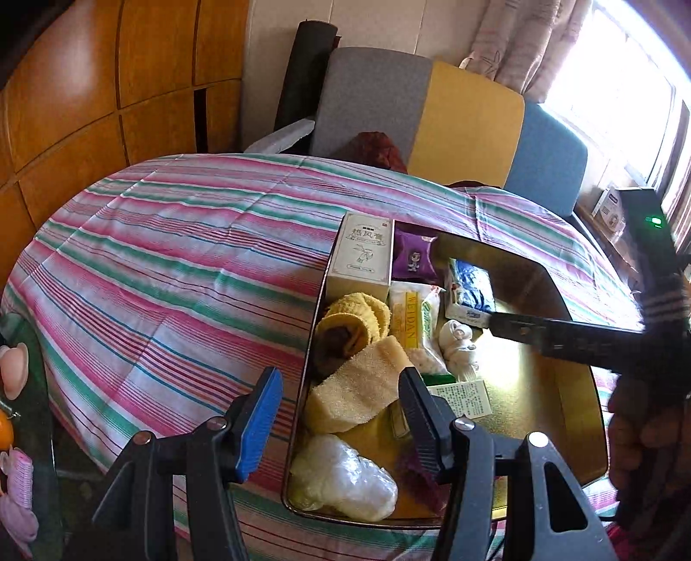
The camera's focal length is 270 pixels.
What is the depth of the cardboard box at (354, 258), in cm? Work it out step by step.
Physical size ≈ 5.1 cm
Opposite edges: (332, 257), (392, 262)
Size in pixels = √((392 - 332)² + (262 - 257)²) = 60 px
Depth = focal length · physical size / size in pixels = 270 · 5.1 / 60 = 22.9 cm
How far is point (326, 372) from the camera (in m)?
0.173
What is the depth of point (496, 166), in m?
0.772
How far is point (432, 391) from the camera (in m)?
0.174
